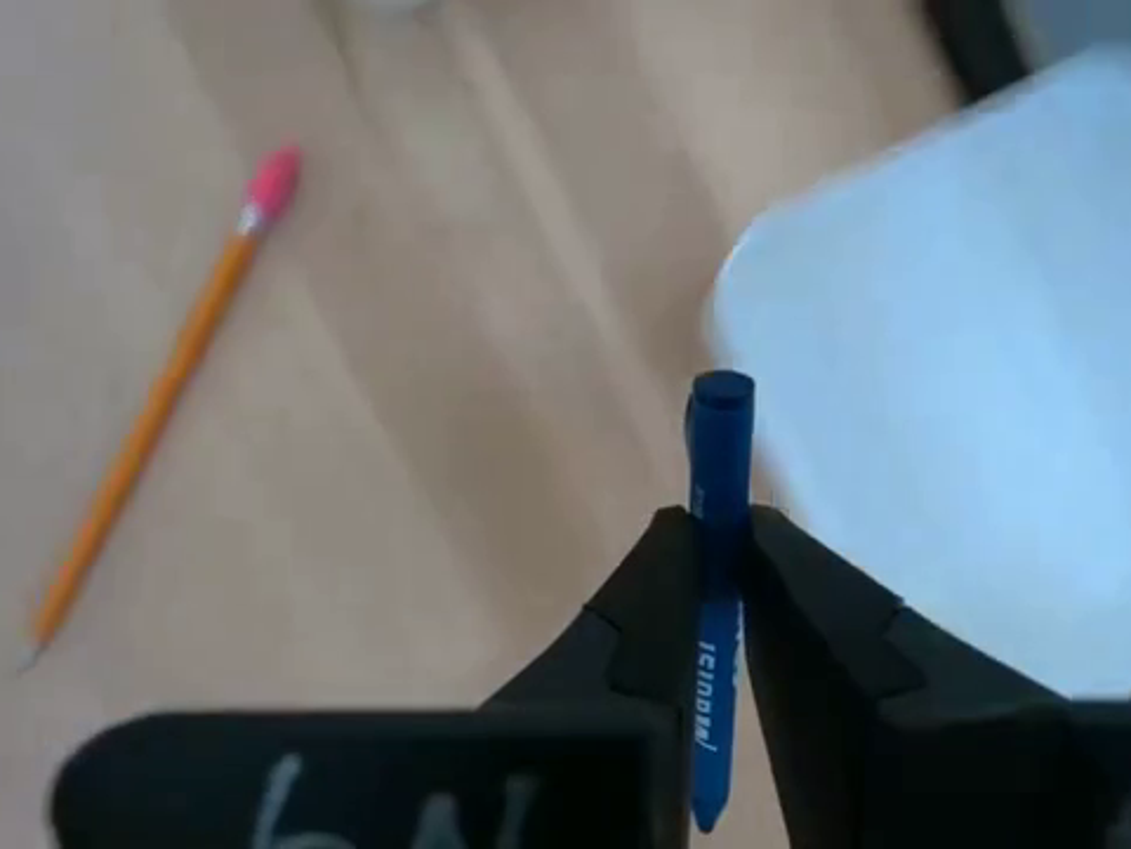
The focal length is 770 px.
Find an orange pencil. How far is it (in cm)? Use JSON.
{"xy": [269, 192], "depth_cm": 25.7}
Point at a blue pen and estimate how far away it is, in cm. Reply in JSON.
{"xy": [719, 411], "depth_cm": 9.1}
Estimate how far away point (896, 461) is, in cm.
28.4
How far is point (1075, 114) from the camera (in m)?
0.213
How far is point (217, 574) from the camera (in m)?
0.269
